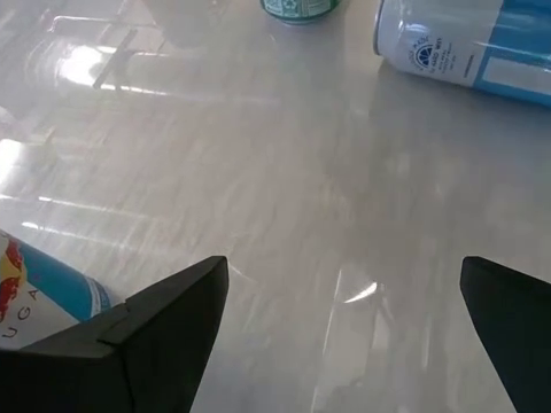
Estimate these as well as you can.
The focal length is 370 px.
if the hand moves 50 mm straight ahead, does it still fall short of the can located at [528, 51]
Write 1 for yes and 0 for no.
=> 1
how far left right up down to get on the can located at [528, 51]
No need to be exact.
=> right 97 mm, up 67 mm
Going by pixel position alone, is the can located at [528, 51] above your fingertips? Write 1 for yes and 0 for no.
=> 1
